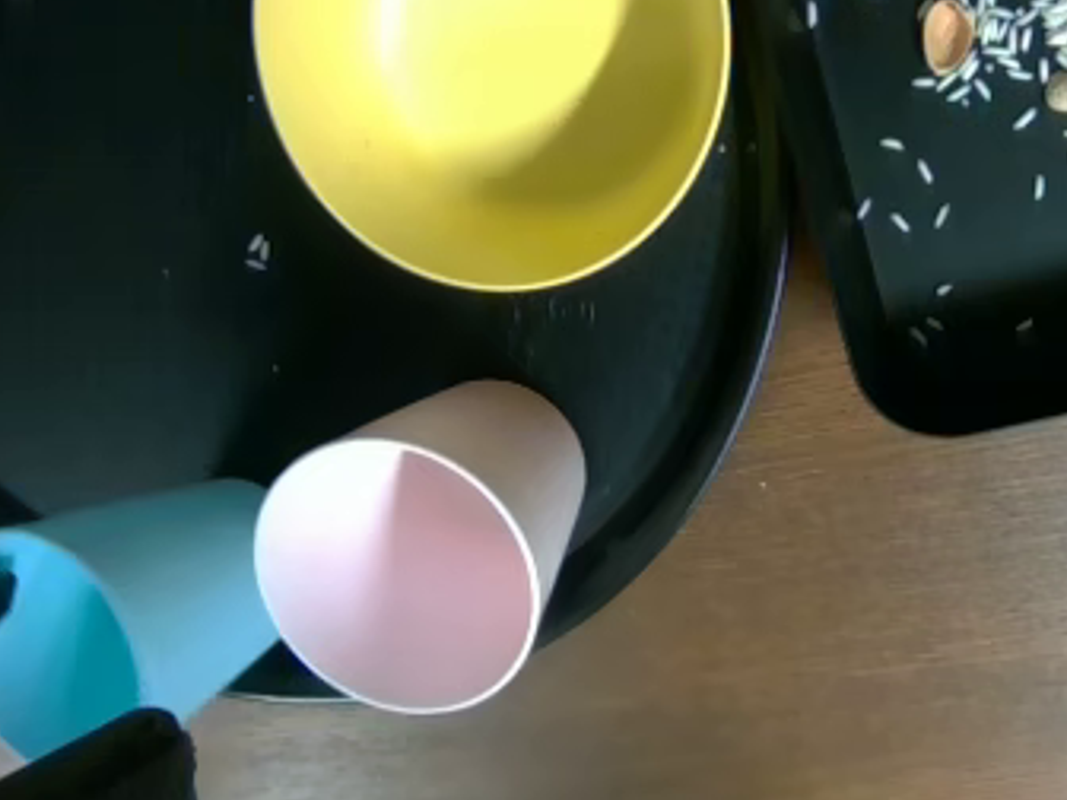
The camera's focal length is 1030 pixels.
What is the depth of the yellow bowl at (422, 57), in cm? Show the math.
True size ≈ 12.3 cm
Endpoints: (258, 57), (728, 57)
Size in the image = 728 − 258 = 470 px
Distance = focal length × true size / size in the image = 1030 × 12.3 / 470 = 27.0 cm
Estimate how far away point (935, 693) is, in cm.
34.0
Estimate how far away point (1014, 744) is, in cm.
34.2
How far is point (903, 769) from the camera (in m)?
0.351
